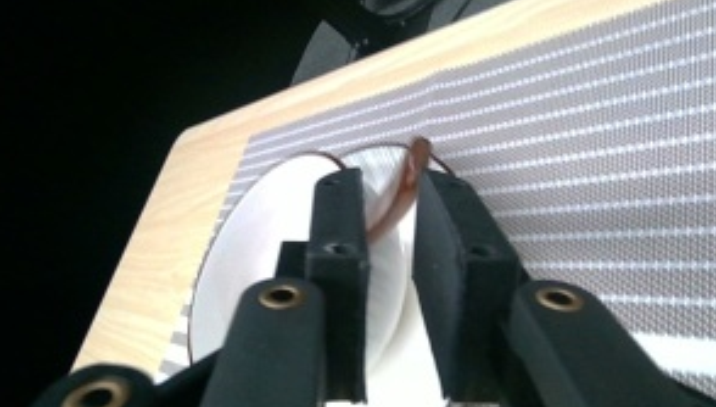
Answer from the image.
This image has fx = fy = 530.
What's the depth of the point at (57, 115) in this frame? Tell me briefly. About 1.057 m from the camera.
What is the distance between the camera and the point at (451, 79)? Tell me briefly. The point at (451, 79) sits about 0.324 m away.
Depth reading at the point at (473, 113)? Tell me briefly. 0.297 m, roughly.
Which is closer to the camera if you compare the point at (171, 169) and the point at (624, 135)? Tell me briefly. The nearer one is the point at (624, 135).
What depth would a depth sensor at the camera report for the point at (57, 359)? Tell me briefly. About 1.058 m from the camera.
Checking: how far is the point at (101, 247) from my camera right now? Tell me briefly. Close to 1.123 m.
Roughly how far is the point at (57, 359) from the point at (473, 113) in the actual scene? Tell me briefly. I get 1.079 m.
